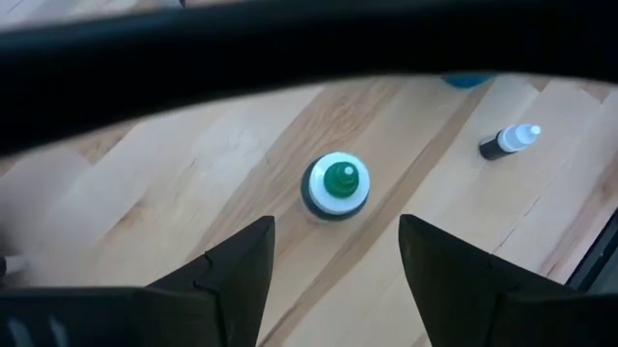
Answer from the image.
With only the camera's flash lighting them and equally reflective surfaces, which should I tell someone will look dimmer, the green food coloring bottle @ (337, 186) or the dark bottle @ (509, 141)?
the dark bottle
To set a block down between the green food coloring bottle @ (337, 186) and the dark bottle @ (509, 141) in the image, which side of the green food coloring bottle @ (337, 186) should it go on, right or left?
right
If a scanner swept across the photo starting from its right edge, which would it reach first, the dark bottle @ (509, 141) or the green food coloring bottle @ (337, 186)?
the dark bottle
